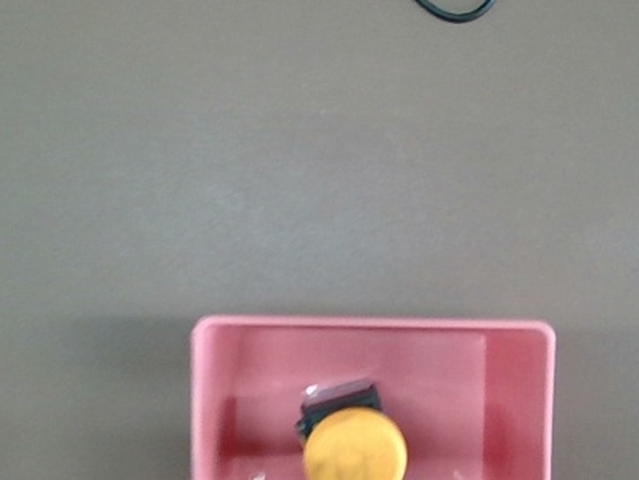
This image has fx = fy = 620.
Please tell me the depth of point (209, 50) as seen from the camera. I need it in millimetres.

Around 321 millimetres.

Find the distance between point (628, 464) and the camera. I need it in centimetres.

I'd say 31.2 centimetres.

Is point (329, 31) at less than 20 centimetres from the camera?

No.

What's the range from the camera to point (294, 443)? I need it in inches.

12.2 inches, roughly.

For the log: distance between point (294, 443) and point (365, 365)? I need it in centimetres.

My estimate is 5.4 centimetres.

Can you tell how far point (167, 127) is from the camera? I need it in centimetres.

Roughly 31.9 centimetres.

